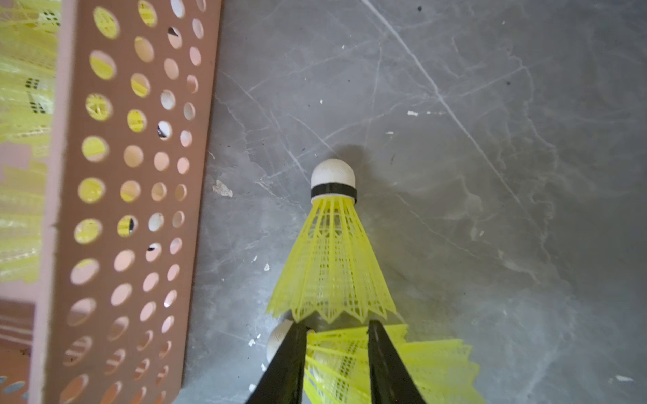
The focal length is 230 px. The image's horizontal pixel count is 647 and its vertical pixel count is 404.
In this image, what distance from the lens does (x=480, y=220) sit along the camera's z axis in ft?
0.445

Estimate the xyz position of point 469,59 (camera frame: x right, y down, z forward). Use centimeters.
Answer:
(8.8, -8.0, 13.6)

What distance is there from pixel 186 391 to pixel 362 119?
213mm

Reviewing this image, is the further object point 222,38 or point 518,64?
point 222,38

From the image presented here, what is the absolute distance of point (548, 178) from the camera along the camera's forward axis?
130 mm

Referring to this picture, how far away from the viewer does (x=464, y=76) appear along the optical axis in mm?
136

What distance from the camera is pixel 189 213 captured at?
5.87 inches

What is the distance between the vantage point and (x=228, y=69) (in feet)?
0.519

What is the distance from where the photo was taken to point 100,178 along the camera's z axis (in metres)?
0.094

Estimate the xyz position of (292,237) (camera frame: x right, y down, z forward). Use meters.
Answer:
(-0.020, 0.022, 0.153)

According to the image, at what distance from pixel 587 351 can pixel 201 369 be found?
244 mm

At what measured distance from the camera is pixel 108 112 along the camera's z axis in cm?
9.4

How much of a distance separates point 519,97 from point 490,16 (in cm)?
4.8

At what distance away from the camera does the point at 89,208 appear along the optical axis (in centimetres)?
9.2

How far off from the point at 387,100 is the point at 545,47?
94mm

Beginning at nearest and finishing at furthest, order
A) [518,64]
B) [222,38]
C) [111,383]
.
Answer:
[111,383]
[518,64]
[222,38]

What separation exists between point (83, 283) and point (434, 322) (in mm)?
174

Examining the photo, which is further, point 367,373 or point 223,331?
point 223,331

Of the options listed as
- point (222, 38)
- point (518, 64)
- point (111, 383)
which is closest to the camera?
point (111, 383)

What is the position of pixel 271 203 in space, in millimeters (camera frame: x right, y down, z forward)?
(-34, 1, 155)

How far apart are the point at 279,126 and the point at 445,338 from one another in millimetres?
164

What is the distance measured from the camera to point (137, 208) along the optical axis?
11.2 cm

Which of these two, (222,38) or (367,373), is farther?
(222,38)
